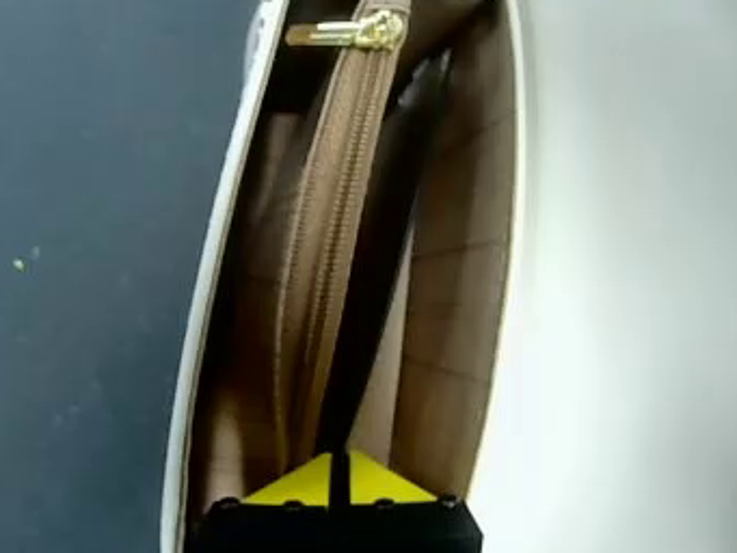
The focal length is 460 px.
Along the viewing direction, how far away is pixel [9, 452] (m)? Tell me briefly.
Close to 0.142 m.
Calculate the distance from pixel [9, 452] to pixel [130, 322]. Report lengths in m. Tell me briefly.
Somewhere around 0.085 m.
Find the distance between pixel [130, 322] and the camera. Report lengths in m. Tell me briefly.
Close to 0.171 m.
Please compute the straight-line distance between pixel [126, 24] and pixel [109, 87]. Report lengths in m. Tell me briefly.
Looks like 0.040 m.
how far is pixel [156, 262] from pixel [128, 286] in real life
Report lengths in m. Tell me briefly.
Approximately 0.016 m.
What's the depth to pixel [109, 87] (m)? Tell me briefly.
Depth: 0.180 m.
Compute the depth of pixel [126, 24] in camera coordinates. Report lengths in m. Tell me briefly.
About 0.186 m.
